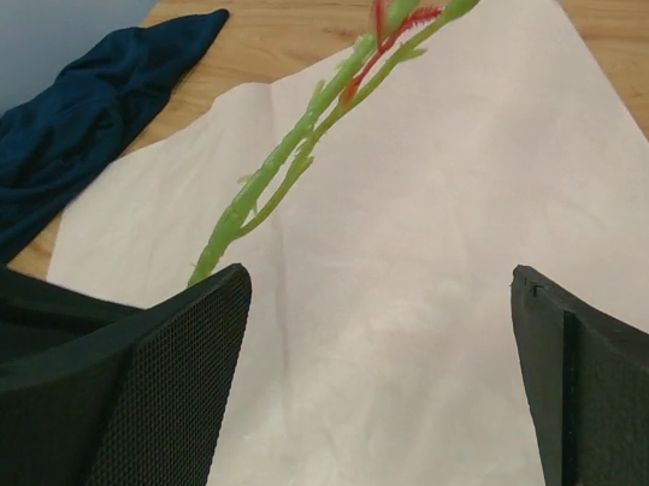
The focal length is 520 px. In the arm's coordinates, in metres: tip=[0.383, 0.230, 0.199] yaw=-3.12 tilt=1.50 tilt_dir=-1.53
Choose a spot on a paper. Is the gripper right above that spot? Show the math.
Paper: at (489, 170)
Where the gripper would land: (503, 423)
Offset right in the picture: about 0.012 m, after correcting for the viewing angle (in raw pixels, the point is left of the landing spot)
Offset up in the picture: about 0.171 m
Picture right, in the arm's axes = (cos(yaw), sin(yaw)) = (cos(-3.12), sin(-3.12)) = (-1.000, -0.022)
Picture up, in the arm's axes = (-sin(yaw), cos(yaw)) = (0.022, -1.000)
Move = offset right * picture right + offset up * picture up = 0.012 * (-1.000, -0.022) + 0.171 * (0.022, -1.000) = (-0.008, -0.171) m
Goal = tip + move = (0.383, 0.230) + (-0.008, -0.171) = (0.375, 0.059) m
Length of the move = sqrt((-0.008)^2 + (-0.171)^2) = 0.171 m
Lined up (within 0.02 m)? 0.171 >= 0.02, so no
